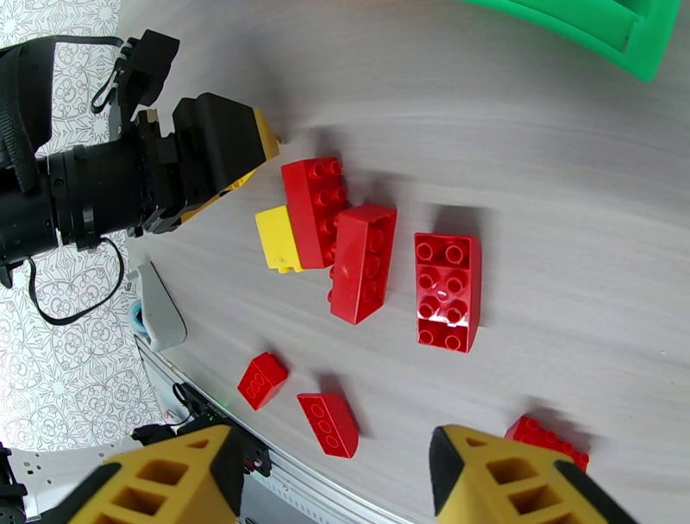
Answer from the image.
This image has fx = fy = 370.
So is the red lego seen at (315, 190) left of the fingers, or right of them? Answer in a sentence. With the gripper as reference, the red lego seen at (315, 190) sits to the left.
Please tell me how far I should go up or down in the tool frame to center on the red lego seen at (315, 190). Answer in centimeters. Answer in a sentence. The up/down offset of the red lego seen at (315, 190) from the tool axis, in the gripper frame, is 2.9 cm up.
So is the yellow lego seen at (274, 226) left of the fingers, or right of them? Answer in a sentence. With the gripper as reference, the yellow lego seen at (274, 226) sits to the left.
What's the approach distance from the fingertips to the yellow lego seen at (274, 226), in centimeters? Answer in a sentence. The along-axis distance from the fingertips to the yellow lego seen at (274, 226) works out to 15.5 cm.
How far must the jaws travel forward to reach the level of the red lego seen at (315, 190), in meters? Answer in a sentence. Measured along the approach axis, the fingertips are short of the red lego seen at (315, 190) by 0.144 m.
